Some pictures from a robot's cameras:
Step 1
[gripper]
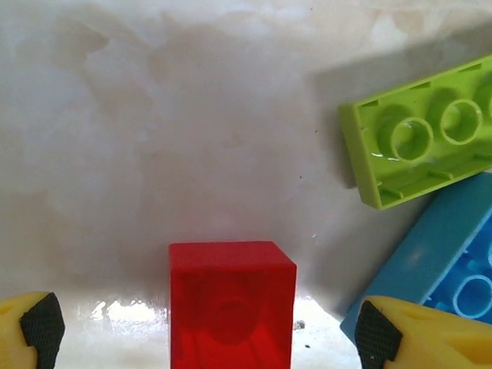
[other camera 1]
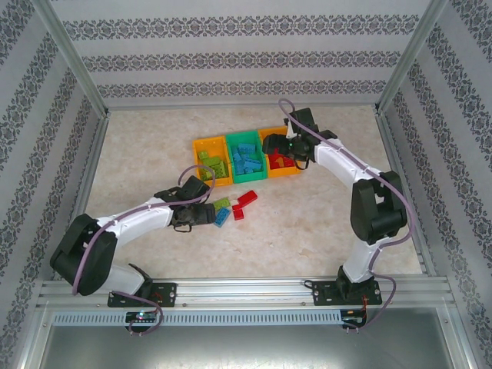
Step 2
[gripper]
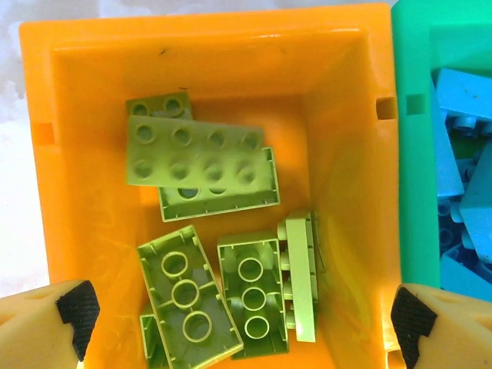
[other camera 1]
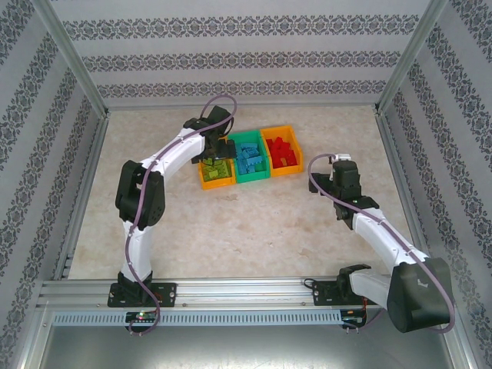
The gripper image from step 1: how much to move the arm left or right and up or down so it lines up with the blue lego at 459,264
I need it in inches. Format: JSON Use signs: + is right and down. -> {"right_in": 2.8, "down_in": -0.2}
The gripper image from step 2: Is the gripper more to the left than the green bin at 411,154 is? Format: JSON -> {"result": true}
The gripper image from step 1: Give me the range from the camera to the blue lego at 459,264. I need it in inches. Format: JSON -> {"result_in": 4.1}
